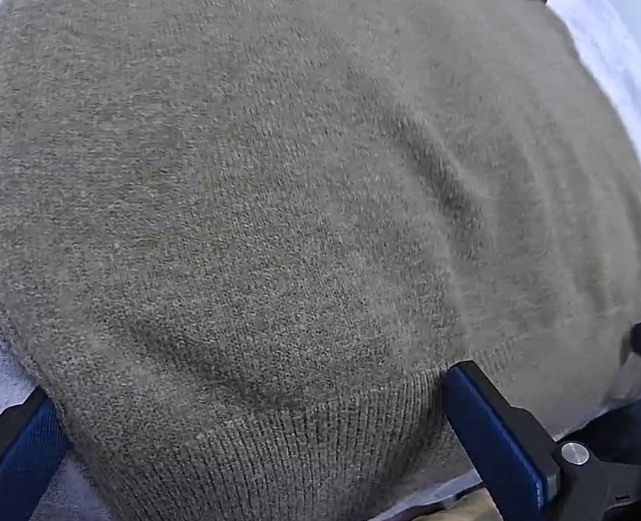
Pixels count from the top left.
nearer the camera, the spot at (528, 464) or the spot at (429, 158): the spot at (528, 464)
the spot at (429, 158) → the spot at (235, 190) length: 73 millimeters
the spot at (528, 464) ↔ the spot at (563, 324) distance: 117 millimeters
